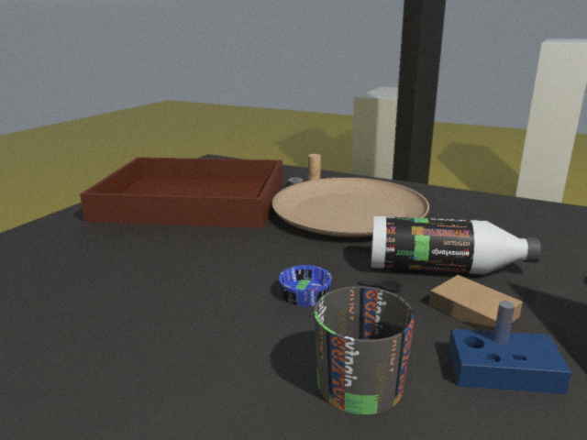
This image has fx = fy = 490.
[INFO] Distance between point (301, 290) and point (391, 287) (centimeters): 11.2 cm
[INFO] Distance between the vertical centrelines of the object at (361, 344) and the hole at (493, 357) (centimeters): 11.4 cm
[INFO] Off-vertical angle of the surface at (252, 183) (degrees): 88°
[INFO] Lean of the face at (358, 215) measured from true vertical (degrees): 90°
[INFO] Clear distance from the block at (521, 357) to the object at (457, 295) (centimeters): 2.4 cm
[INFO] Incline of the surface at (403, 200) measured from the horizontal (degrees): 22°
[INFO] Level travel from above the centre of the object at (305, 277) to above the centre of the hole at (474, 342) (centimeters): 19.4 cm
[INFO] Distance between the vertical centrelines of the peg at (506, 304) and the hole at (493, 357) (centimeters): 2.9 cm
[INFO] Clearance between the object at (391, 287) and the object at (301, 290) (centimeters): 3.9 cm
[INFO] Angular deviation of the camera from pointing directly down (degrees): 68°
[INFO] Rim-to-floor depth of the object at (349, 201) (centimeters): 1.9 cm
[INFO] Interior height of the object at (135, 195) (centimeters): 3.9 cm
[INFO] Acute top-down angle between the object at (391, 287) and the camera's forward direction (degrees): 75°
